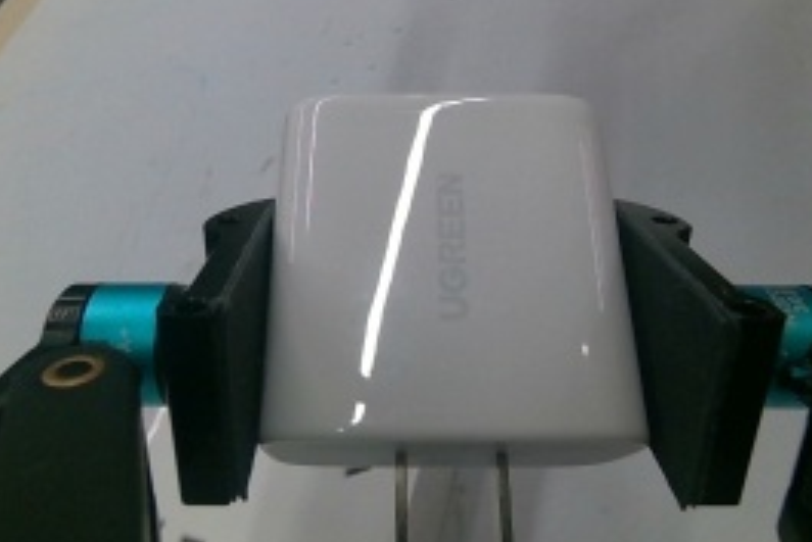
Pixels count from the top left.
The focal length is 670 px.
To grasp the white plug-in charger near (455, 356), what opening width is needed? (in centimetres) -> 4.9
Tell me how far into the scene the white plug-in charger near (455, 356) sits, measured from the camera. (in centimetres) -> 8.8
